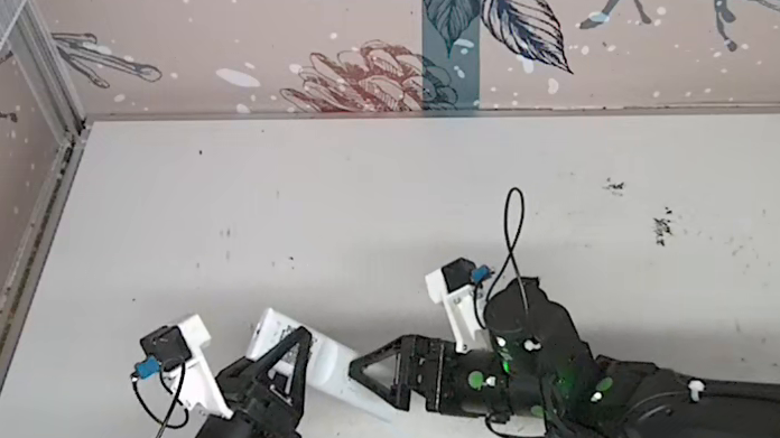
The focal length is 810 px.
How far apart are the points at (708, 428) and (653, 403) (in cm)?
5.2
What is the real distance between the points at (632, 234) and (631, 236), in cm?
0.6
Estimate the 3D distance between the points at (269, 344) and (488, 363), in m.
0.199
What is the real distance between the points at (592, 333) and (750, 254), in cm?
24.9
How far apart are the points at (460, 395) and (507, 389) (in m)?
0.046
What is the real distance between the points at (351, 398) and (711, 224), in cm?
59.2
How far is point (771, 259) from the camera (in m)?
1.075
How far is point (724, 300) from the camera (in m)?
1.042
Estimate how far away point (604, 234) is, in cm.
110.5
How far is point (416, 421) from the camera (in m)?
0.925
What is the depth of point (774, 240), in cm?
109.2
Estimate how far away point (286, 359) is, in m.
0.745
